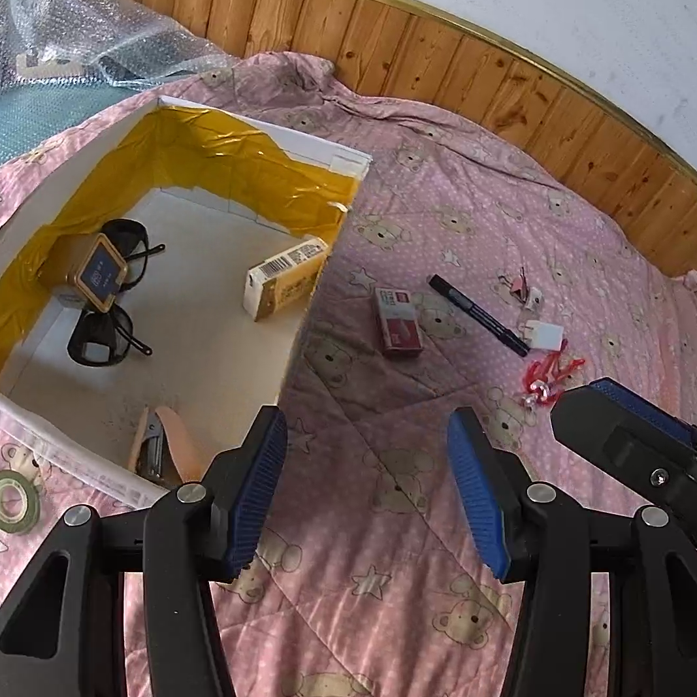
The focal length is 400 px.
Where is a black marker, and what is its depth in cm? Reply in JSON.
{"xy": [456, 297], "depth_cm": 42.8}
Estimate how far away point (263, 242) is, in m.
0.397
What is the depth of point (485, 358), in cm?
39.8
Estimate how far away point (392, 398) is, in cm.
33.6
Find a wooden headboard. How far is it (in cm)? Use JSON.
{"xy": [387, 44], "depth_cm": 56.3}
